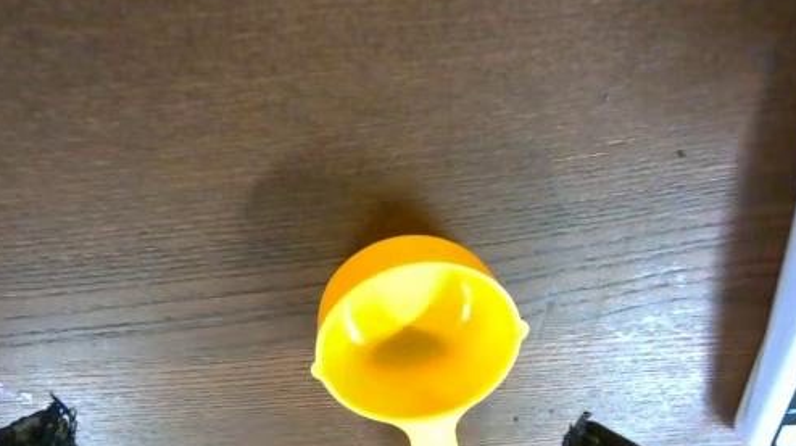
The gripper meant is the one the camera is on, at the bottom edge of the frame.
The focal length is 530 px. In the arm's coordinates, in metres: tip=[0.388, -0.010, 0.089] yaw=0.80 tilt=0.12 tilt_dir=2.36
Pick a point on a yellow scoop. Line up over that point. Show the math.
Yellow scoop: pixel (424, 329)
Spot straight below the gripper: (323, 298)
Gap right in the picture ≈ 0.037 m
Gap up in the picture ≈ -0.024 m
Picture right, in the arm's axes = (cos(yaw), sin(yaw)) = (cos(0.80), sin(0.80)) = (0.697, 0.717)
Picture up, in the arm's axes = (-sin(yaw), cos(yaw)) = (-0.717, 0.697)
Move = gap right × picture right + gap up × picture up = 0.037 × (0.697, 0.717) + (-0.024) × (-0.717, 0.697) = (0.043, 0.010) m
Goal = tip + move = (0.388, -0.010) + (0.043, 0.010) = (0.431, 0.000) m
Distance to move = √(0.043² + 0.010²) = 0.044 m
Lined up before the move (within 0.02 m)? 0.044 ≥ 0.02, so no
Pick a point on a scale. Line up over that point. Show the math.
Scale: pixel (788, 414)
Spot straight below the gripper: (323, 298)
Gap right in the picture ≈ 0.172 m
Gap up in the picture ≈ -0.051 m
Picture right, in the arm's axes = (cos(yaw), sin(yaw)) = (cos(0.80), sin(0.80)) = (0.697, 0.717)
Picture up, in the arm's axes = (-sin(yaw), cos(yaw)) = (-0.717, 0.697)
Move = gap right × picture right + gap up × picture up = 0.172 × (0.697, 0.717) + (-0.051) × (-0.717, 0.697) = (0.156, 0.088) m
Goal = tip + move = (0.388, -0.010) + (0.156, 0.088) = (0.544, 0.078) m
Distance to move = √(0.156² + 0.088²) = 0.179 m
Lined up before the move (within 0.02 m)? 0.179 ≥ 0.02, so no
